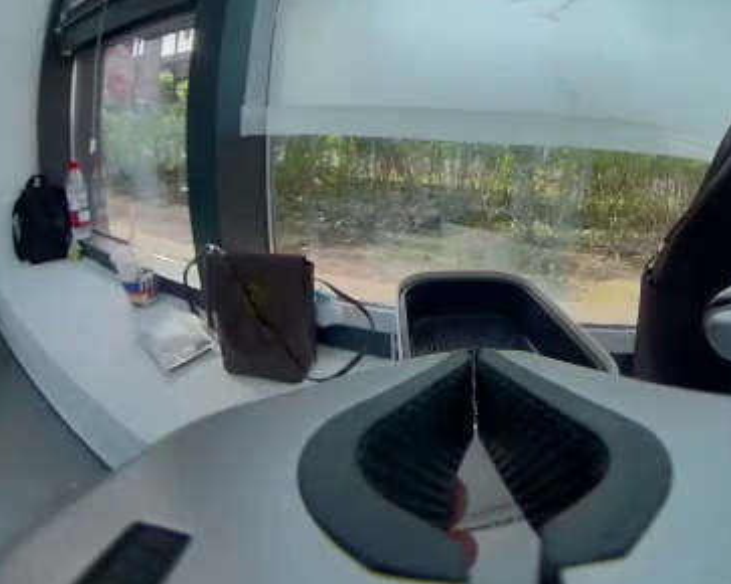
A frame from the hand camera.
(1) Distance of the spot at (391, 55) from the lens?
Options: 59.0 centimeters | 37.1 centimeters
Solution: 37.1 centimeters
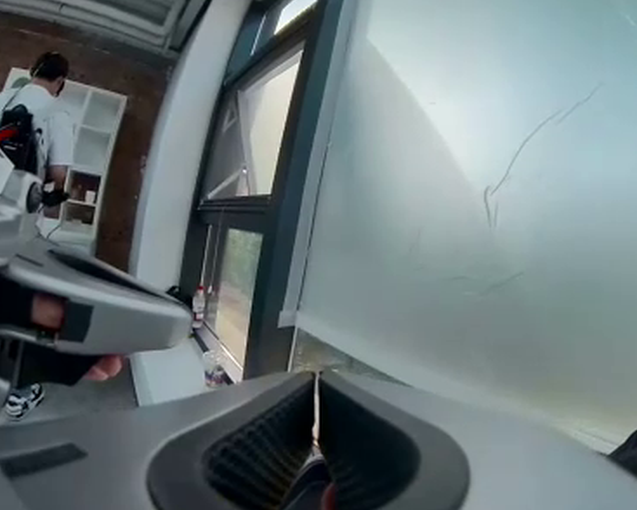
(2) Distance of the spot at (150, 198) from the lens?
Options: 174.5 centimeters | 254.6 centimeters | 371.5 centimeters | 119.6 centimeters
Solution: 119.6 centimeters
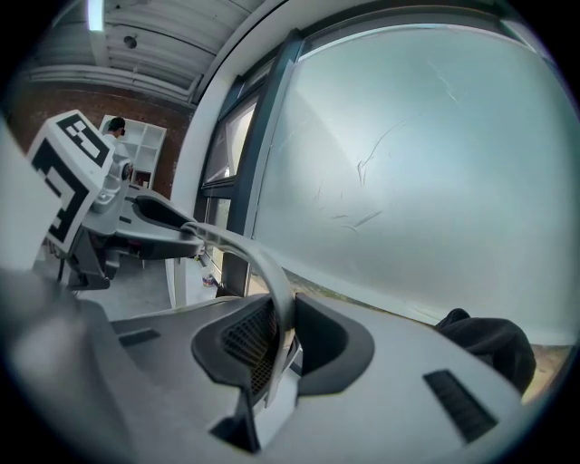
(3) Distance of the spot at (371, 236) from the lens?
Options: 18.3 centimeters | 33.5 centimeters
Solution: 33.5 centimeters
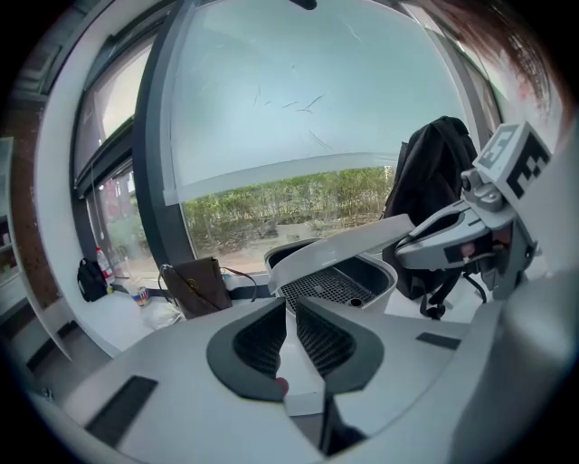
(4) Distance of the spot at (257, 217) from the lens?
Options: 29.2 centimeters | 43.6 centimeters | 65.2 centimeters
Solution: 43.6 centimeters
